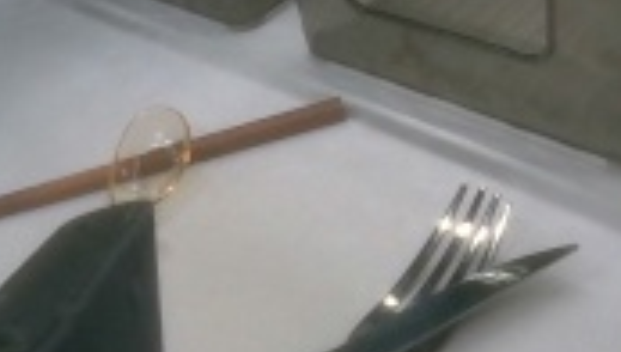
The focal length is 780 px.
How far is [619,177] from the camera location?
0.239 metres

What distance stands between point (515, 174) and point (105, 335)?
19.1 cm

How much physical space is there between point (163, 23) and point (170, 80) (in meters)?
0.051

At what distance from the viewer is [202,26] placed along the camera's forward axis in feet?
1.185

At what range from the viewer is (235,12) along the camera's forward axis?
0.346m

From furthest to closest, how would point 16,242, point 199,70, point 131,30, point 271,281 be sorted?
point 131,30 → point 199,70 → point 16,242 → point 271,281

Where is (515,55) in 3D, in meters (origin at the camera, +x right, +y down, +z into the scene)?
(0.064, -0.037, 0.242)

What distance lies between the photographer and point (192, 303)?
23.7cm

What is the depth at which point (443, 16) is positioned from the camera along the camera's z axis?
0.325 meters

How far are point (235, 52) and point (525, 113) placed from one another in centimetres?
13.7

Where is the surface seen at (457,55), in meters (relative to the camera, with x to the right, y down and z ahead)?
(0.050, -0.040, 0.261)

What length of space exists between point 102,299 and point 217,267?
0.167m

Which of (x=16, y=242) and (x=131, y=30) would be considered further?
(x=131, y=30)

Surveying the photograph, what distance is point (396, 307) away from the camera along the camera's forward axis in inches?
8.52

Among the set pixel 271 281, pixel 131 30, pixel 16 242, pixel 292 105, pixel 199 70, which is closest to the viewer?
pixel 271 281

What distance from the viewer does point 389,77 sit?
295mm

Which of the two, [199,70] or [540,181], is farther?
[199,70]

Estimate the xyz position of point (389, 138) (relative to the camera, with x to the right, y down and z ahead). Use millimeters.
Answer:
(28, -13, 275)

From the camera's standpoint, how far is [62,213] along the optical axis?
0.928 ft

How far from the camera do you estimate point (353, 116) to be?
28.9 centimetres

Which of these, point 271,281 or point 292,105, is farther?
point 292,105

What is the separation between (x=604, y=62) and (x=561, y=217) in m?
0.047
